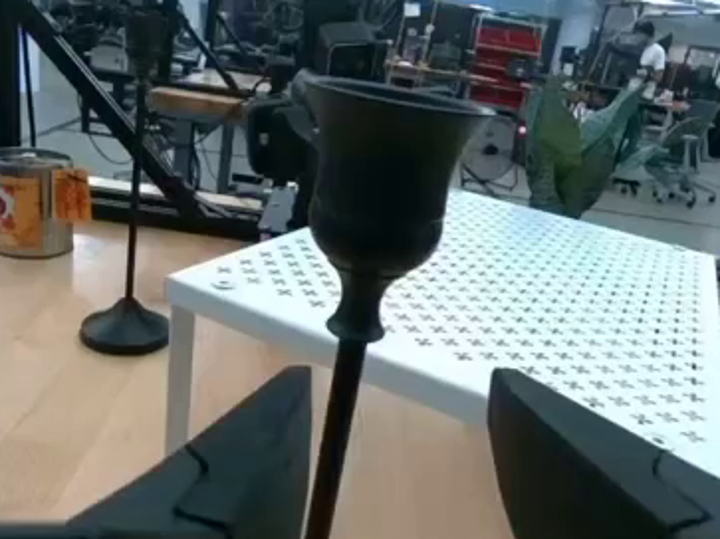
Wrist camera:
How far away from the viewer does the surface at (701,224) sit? approximately 469.6 cm
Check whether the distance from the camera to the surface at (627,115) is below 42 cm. no
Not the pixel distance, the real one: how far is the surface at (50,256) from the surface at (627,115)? approximately 57.1 cm
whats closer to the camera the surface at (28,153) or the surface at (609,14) the surface at (28,153)
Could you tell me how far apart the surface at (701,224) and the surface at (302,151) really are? approximately 486.6 cm
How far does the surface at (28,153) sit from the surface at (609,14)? approximately 406.2 cm
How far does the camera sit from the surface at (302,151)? approximately 53.7 cm
